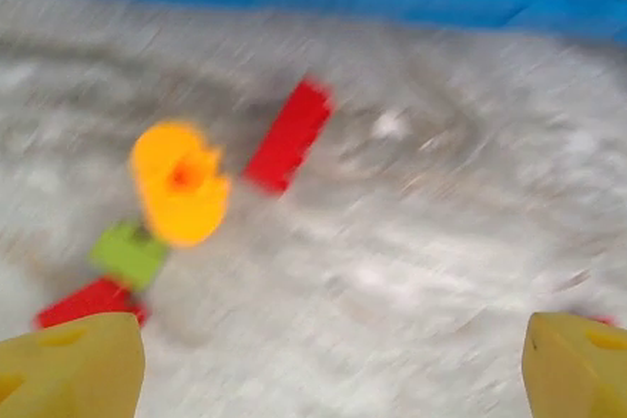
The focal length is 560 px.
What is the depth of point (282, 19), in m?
0.35
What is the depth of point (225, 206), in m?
0.32
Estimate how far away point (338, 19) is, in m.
0.36
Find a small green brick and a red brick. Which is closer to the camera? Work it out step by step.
Small green brick: at (128, 253), depth ≈ 27.1 cm
Red brick: at (287, 134), depth ≈ 30.0 cm
Comparison: 27.1 < 30.0
Closer to the camera: small green brick
